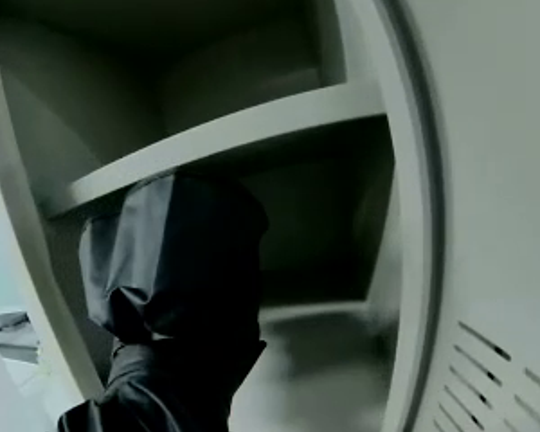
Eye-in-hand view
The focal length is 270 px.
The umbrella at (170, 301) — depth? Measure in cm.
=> ~9.2 cm
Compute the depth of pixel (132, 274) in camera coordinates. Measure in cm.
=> ~9.2 cm
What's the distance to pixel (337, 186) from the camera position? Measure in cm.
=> ~52.1 cm
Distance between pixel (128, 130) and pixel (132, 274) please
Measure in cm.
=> ~37.6 cm
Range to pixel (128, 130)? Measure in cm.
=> ~39.3 cm
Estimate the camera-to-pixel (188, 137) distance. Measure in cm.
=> ~17.8 cm
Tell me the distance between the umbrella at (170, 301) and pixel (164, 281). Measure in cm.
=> ~0.8 cm
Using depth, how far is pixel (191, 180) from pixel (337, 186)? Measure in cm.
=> ~43.5 cm
